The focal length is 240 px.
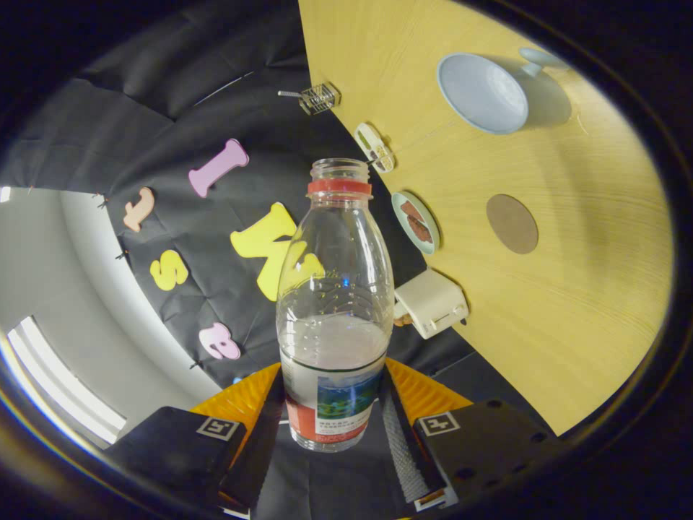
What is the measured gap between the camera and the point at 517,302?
0.356 metres

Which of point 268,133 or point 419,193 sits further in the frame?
point 268,133

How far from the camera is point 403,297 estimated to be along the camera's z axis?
0.621 m

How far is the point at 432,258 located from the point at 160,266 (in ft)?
4.249

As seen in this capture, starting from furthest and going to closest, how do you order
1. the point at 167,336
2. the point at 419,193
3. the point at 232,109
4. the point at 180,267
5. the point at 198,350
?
the point at 167,336, the point at 198,350, the point at 180,267, the point at 232,109, the point at 419,193

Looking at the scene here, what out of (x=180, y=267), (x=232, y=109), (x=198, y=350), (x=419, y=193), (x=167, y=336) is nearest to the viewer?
(x=419, y=193)

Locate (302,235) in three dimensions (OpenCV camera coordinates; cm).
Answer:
(-1.9, -1.2, 10.2)

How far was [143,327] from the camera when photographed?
1.432 metres

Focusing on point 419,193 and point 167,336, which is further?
point 167,336

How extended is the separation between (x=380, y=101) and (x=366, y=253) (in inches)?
19.50

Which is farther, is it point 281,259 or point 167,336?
point 167,336

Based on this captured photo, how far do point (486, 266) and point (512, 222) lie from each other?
170mm

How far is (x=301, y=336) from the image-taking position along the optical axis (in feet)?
0.315

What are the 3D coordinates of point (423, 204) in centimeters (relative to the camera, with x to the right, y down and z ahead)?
(19.0, -15.5, 54.6)

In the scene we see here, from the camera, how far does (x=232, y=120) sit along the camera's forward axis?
2.500 ft

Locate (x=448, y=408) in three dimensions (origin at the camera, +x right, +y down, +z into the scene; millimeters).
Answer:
(46, 71, 75)

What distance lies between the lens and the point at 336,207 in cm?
10.1

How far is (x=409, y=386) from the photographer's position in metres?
0.098

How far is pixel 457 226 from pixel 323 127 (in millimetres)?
666

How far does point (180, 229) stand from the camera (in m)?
0.923

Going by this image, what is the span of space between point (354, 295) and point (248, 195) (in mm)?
900

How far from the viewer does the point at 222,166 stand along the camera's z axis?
2.677 feet

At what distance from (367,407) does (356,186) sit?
133mm
